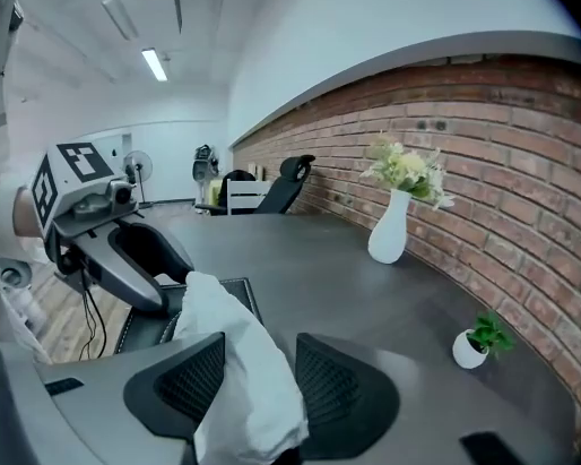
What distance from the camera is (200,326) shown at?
10.0 centimetres

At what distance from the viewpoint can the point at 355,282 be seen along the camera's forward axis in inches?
14.85

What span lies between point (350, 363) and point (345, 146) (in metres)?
0.943

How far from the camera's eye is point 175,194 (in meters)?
3.561

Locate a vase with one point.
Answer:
(390, 227)

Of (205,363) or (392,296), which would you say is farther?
(392,296)

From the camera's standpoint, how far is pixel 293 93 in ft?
3.143

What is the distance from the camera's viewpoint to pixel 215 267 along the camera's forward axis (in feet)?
1.180

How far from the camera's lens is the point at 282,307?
27.9 cm

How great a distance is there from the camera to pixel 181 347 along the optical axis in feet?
0.214

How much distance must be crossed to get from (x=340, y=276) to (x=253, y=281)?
0.203 metres

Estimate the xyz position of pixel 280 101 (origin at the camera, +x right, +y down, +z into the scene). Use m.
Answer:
(-0.039, -0.968, 1.114)

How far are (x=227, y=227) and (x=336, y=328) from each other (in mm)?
487

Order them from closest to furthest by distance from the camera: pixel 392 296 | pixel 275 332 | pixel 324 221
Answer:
pixel 275 332, pixel 392 296, pixel 324 221

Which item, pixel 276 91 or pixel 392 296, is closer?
pixel 392 296

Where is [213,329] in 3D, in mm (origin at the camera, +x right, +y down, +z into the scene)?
(-52, 67, 98)

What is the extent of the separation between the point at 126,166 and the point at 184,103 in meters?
2.055

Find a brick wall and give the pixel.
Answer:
(512, 147)

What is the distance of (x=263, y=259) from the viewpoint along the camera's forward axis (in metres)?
0.419
